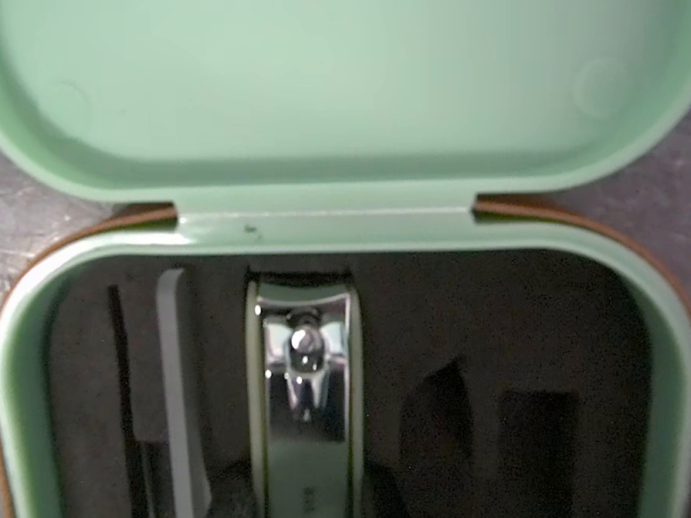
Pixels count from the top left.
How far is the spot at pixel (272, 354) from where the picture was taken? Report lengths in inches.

Somewhere near 3.3 inches.

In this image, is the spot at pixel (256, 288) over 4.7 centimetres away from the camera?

yes

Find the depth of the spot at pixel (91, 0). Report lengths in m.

Roughly 0.077 metres.

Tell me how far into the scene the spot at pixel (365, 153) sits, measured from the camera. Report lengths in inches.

It's roughly 3.3 inches from the lens.

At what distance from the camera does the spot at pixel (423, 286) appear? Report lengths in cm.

It's about 8.7 centimetres away.

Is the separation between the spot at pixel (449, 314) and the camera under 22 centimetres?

yes

